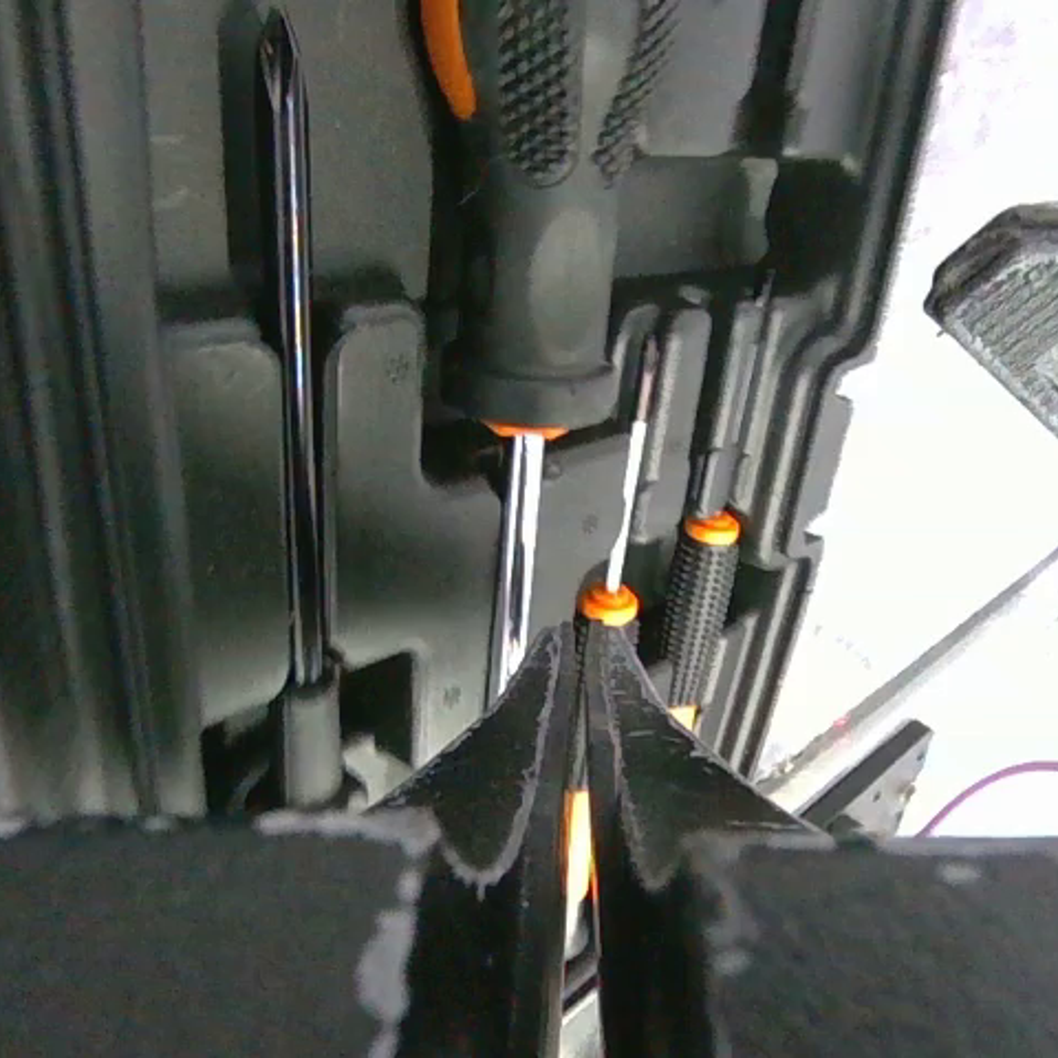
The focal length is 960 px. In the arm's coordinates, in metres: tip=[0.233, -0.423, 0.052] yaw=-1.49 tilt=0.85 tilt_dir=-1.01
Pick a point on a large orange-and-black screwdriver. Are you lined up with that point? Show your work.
Large orange-and-black screwdriver: pixel (547, 65)
Going straight down, the gripper lands at: (513, 611)
Gap right in the picture ≈ 0.002 m
Gap up in the picture ≈ 0.082 m
Picture right, in the arm's axes = (cos(yaw), sin(yaw)) = (cos(-1.49), sin(-1.49)) = (0.081, -0.997)
Picture up, in the arm's axes = (-sin(yaw), cos(yaw)) = (0.997, 0.081)
Move = gap right · picture right + gap up · picture up = 0.002 · (0.081, -0.997) + 0.082 · (0.997, 0.081) = (0.082, 0.005) m
New position = tip + move = (0.233, -0.423) + (0.082, 0.005) = (0.315, -0.418) m
Distance to move = √(0.082² + 0.005²) = 0.082 m
Lined up (within 0.02 m)? 0.082 ≥ 0.02, so no
